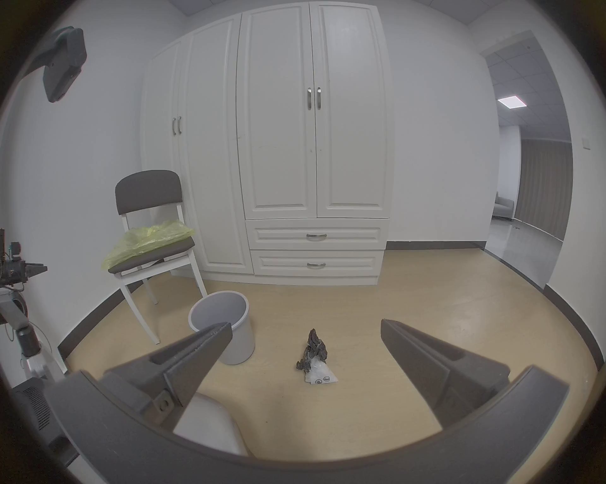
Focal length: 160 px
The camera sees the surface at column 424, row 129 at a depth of 1030 mm.
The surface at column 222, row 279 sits 1077 mm from the camera.
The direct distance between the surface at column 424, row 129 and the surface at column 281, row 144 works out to 1297 mm.
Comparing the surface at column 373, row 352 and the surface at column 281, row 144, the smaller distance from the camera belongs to the surface at column 373, row 352.
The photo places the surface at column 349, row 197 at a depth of 801 mm.
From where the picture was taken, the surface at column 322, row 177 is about 776 mm away.
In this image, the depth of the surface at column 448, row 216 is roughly 1288 mm.
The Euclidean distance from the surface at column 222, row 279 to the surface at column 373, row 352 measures 1021 mm.
